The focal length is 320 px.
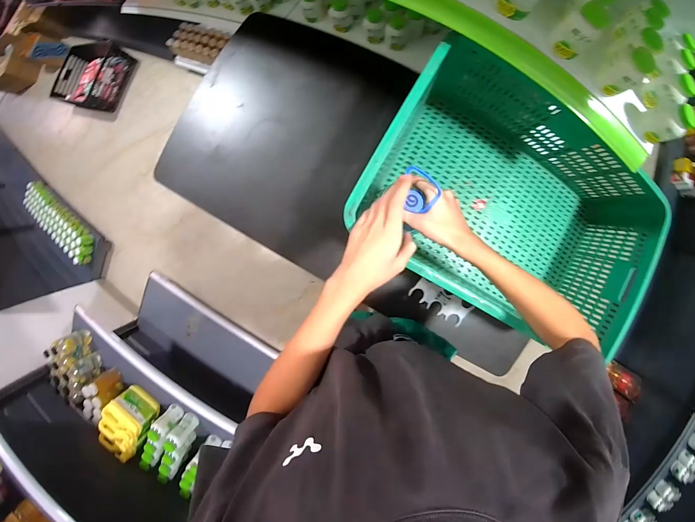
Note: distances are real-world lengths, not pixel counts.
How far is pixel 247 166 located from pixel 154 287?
1.053 meters

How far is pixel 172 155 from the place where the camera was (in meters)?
0.789

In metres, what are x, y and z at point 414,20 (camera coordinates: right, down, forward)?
(0.165, -0.619, 0.633)

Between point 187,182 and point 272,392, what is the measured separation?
654 mm

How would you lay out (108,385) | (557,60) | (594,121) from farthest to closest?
(108,385), (594,121), (557,60)

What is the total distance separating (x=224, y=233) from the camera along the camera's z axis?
138.6cm

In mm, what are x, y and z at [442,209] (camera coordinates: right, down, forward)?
(141, -77, 458)

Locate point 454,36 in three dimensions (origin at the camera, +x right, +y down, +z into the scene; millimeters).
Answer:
(179, -390, 425)

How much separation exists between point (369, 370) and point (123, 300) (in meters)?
1.775

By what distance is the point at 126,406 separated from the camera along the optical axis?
77.7 centimetres

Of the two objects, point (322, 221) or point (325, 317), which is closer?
point (325, 317)

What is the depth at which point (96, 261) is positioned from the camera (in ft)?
4.893

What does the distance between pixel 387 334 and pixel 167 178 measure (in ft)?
2.410

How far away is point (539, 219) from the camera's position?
28.80 inches

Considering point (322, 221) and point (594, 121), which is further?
point (322, 221)

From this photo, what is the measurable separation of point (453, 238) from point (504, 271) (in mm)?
91

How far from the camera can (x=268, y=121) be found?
76.3 centimetres

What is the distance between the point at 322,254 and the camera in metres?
0.813

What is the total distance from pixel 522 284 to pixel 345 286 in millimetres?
250

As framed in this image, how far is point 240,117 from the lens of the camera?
763 mm

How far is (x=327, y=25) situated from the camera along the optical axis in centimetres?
70.6

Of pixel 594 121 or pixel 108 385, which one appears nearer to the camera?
pixel 594 121

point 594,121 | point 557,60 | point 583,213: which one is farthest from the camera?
point 583,213
